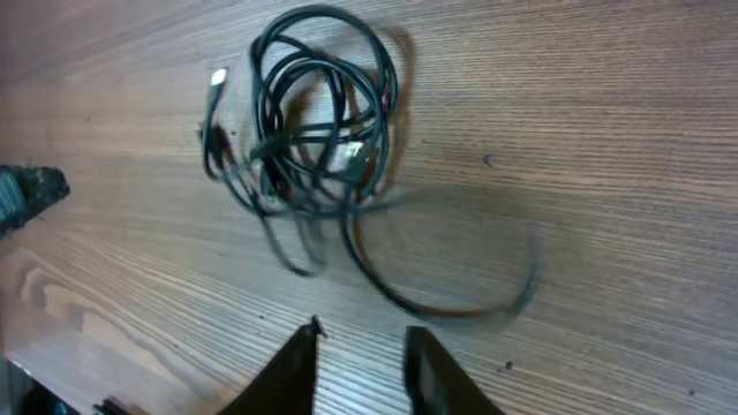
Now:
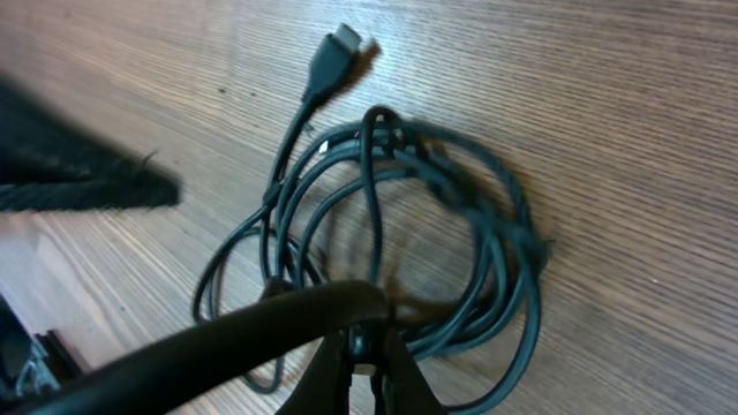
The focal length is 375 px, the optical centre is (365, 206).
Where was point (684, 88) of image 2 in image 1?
[527, 40]
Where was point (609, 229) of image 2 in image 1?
[516, 135]
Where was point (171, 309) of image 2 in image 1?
[223, 326]
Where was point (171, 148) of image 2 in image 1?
[198, 192]
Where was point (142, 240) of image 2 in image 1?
[185, 277]
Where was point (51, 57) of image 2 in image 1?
[76, 156]
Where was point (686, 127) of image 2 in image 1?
[536, 61]
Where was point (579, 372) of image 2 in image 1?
[529, 236]
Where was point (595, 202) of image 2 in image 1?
[502, 121]
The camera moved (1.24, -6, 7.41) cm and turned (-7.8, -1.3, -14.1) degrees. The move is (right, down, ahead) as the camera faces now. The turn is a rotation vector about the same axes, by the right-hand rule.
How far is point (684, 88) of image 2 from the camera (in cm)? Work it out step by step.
Match in image 1: (527, 40)
Lens distortion: small
Without the rotation = (527, 40) rotated by (7.8, 1.3, 14.1) degrees = (593, 24)
Parallax in x = 593 - 684 = -91 px
Pixels from centre = 593 - 365 = 228 px
Depth = (focal length · move right - pixels from centre · move ahead) / parallax = (375 · 1.24 - 228 · 7.41) / (-91) = (465 - 1689.48) / (-91) = -1224.48 / (-91) = 13.5 cm
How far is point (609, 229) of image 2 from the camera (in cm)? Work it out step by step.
Match in image 1: (516, 135)
Lens distortion: small
Without the rotation = (516, 135) rotated by (7.8, 1.3, 14.1) degrees = (550, 122)
Parallax in y = 122 - 229 = -107 px
Pixels from centre = 122 - 206 = -84 px
Depth = (focal length · move down - pixels from centre · move ahead) / parallax = (375 · (-6) - (-84) · 7.41) / (-107) = (-2250 - (-622.44)) / (-107) = -1627.56 / (-107) = 15.2 cm
